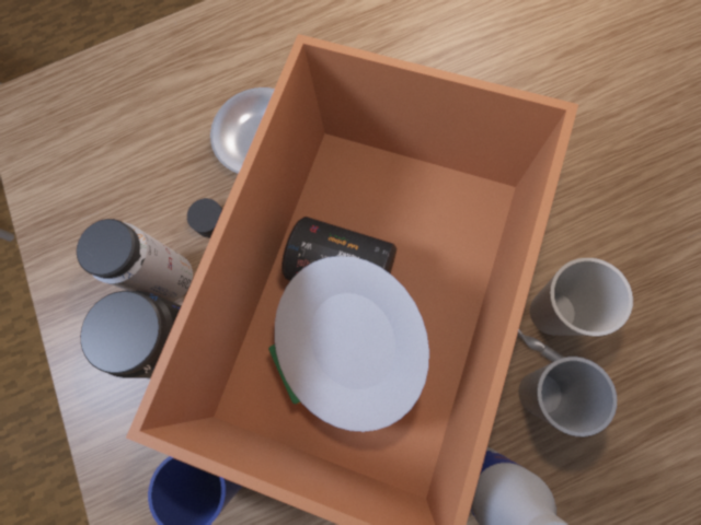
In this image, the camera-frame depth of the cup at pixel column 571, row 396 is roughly 49 cm.
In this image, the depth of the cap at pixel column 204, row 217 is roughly 57 cm.
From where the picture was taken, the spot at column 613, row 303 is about 46 cm away.
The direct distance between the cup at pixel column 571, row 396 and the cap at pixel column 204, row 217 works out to 45 cm.
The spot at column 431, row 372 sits 53 cm from the camera.
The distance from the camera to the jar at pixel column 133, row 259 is 44 cm.
